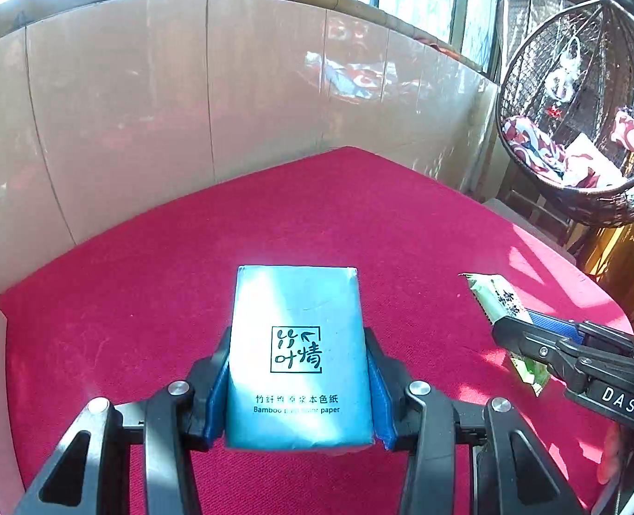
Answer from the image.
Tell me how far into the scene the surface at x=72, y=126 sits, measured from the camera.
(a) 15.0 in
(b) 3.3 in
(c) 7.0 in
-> (c) 7.0 in
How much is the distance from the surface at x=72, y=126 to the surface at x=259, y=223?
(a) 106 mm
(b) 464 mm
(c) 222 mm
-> (c) 222 mm
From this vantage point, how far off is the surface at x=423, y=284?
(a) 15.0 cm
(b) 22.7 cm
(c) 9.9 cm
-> (b) 22.7 cm
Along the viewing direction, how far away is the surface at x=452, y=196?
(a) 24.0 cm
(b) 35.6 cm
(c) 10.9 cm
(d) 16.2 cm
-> (b) 35.6 cm
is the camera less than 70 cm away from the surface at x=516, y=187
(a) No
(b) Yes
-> (a) No
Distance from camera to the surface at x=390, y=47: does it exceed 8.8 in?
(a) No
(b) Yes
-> (b) Yes
